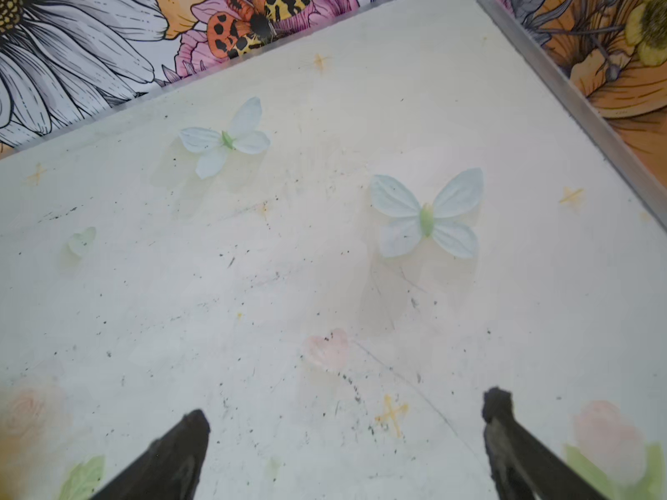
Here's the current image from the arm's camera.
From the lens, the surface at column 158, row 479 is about 6.8 centimetres away.
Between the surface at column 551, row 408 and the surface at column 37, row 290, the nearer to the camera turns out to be the surface at column 551, row 408.
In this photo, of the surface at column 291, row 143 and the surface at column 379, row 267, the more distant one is the surface at column 291, row 143.
